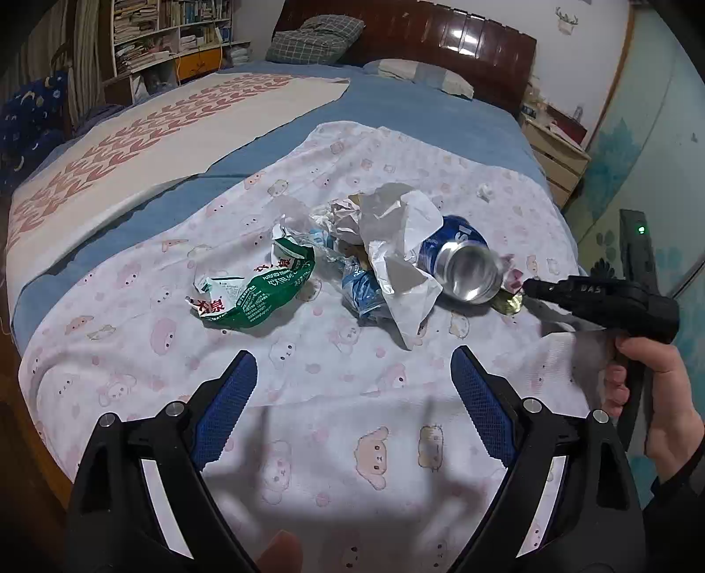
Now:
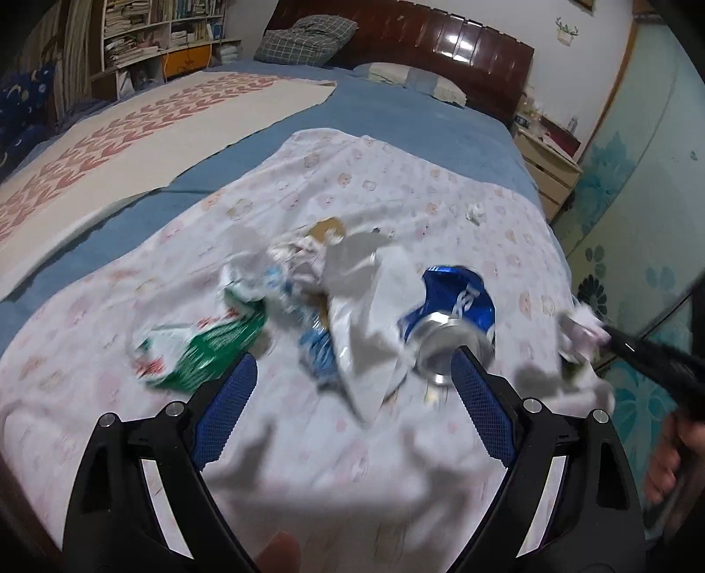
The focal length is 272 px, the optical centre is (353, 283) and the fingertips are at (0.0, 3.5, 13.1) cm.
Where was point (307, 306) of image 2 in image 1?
[347, 257]
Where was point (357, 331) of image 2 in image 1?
[393, 263]
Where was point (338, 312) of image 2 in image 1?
[376, 251]
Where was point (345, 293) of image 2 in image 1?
[380, 237]
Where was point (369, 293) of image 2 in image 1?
[401, 231]
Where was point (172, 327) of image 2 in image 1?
[226, 279]
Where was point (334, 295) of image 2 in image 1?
[371, 240]
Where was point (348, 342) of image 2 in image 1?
[386, 275]
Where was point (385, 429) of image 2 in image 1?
[418, 355]
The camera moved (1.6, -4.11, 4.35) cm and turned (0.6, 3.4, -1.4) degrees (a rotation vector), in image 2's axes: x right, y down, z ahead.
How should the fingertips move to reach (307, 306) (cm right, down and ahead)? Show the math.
Match in image 1: (347, 257)
Lens distortion: small
With the camera's turn undone = (347, 257) rotated by (-0.6, -3.4, 1.4) degrees = (331, 259)
Shift in y = 259 - 306 = -47 px
Pixels from centre = 259 - 283 = -24 px
Depth = (focal length * move down - pixels from centre * move ahead) / shift = (272 * (-4.11) - (-24) * 4.35) / (-47) = (-1117.92 - (-104.4)) / (-47) = -1013.52 / (-47) = 21.6 cm
Right of the camera = (x - centre x) * depth / focal length = (307 - 353) * 21.6 / 272 = -3.7 cm
Down from the camera = (y - centre y) * depth / focal length = (306 - 283) * 21.6 / 272 = 1.8 cm
Offset = (right, down, depth) - fingertips = (-3.7, 1.8, 21.6) - (0.0, 3.5, 13.1) = (-3.7, -1.7, 8.5) cm
Would closing now pinch that exact spot? no
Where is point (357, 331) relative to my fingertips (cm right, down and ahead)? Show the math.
Match in image 1: (393, 263)
Lens distortion: small
With the camera's turn undone = (393, 263) rotated by (-0.6, -3.4, 1.4) degrees = (377, 267)
Shift in y = 267 - 331 = -64 px
Pixels from centre = 267 - 283 = -16 px
Depth = (focal length * move down - pixels from centre * move ahead) / shift = (272 * (-4.11) - (-16) * 4.35) / (-64) = (-1117.92 - (-69.6)) / (-64) = -1048.32 / (-64) = 16.4 cm
Right of the camera = (x - centre x) * depth / focal length = (357 - 353) * 16.4 / 272 = 0.2 cm
Down from the camera = (y - centre y) * depth / focal length = (331 - 283) * 16.4 / 272 = 2.9 cm
Offset = (right, down, depth) - fingertips = (0.2, 2.9, 16.4) - (0.0, 3.5, 13.1) = (0.2, -0.6, 3.3) cm
Would closing now pinch that exact spot? no
